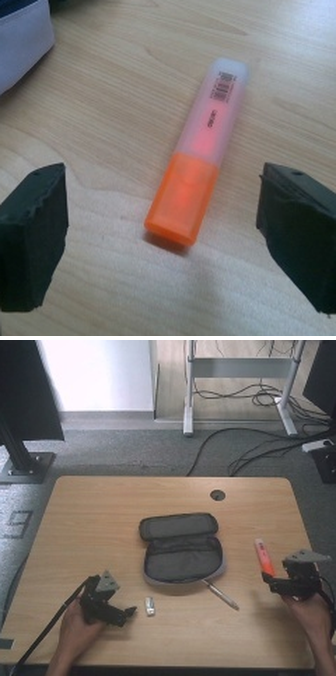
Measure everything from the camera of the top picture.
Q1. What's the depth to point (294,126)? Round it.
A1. 19cm

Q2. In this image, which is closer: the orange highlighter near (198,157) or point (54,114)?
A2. the orange highlighter near (198,157)

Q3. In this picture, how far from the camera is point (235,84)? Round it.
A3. 18cm

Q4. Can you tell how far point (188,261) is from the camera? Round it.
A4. 14cm

